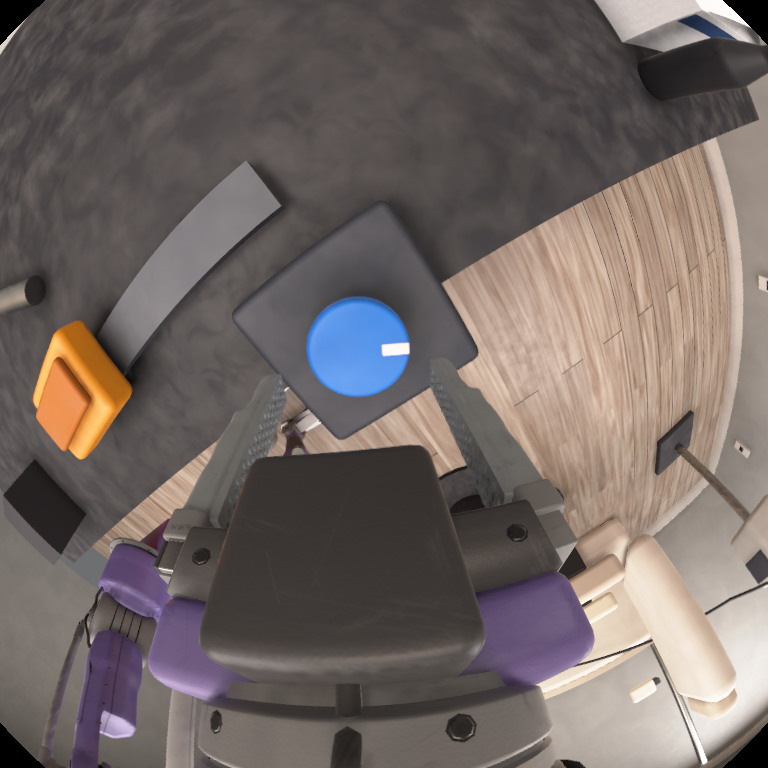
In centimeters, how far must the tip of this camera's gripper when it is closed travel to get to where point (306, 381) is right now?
8.9

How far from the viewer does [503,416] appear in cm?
135.1

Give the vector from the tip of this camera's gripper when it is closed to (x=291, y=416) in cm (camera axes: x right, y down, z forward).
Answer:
(-37.5, 13.9, 108.8)

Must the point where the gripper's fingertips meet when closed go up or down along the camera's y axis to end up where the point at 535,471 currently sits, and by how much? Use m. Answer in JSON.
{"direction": "down", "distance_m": 0.029}

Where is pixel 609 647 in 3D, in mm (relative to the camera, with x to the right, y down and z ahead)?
(1584, 1851, 1168)

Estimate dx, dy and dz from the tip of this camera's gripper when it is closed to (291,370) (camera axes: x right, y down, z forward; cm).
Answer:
(-5.9, -0.9, 7.0)

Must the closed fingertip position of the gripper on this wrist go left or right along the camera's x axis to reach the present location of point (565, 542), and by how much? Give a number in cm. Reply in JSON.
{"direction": "right", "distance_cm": 6.0}

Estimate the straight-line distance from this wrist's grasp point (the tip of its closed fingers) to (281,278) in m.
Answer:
0.102

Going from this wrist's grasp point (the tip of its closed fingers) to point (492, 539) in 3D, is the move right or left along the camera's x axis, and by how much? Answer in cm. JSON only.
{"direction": "right", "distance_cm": 3.7}

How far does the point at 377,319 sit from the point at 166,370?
22.7cm

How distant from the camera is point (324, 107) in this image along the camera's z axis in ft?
0.563

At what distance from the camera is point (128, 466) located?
0.307 metres

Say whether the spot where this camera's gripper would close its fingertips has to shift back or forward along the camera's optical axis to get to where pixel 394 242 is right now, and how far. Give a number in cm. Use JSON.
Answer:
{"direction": "forward", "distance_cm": 3.4}

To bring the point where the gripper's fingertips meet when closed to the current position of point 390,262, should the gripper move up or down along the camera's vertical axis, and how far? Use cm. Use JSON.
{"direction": "up", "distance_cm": 8.4}

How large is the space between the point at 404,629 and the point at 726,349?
3.046m

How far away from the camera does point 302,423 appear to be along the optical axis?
48.17 inches

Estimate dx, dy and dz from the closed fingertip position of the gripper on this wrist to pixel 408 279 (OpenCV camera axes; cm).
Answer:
(3.3, -7.4, 4.7)

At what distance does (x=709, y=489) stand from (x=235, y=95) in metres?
4.559

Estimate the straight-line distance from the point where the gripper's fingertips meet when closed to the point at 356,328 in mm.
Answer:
39

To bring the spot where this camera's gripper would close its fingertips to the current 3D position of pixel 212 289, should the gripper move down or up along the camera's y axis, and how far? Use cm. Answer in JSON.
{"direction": "up", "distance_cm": 7.9}
